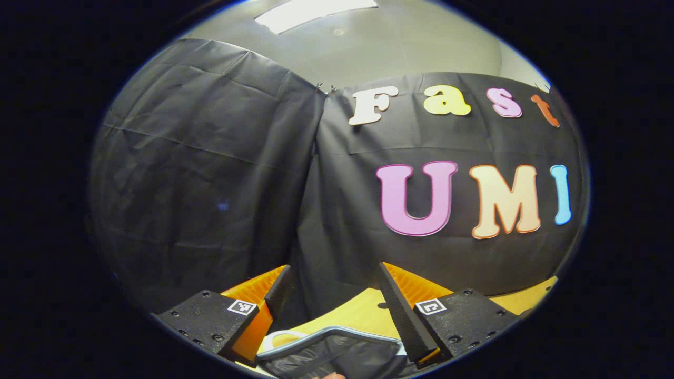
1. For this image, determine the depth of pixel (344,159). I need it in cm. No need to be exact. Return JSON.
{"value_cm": 79}
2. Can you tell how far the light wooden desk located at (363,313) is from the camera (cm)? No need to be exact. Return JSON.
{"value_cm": 45}
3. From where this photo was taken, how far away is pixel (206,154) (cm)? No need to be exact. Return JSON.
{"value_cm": 45}
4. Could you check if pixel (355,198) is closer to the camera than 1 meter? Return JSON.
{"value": true}
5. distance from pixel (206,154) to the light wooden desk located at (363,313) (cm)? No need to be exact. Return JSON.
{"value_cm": 84}
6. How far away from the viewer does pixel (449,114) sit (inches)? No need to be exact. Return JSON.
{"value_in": 20}
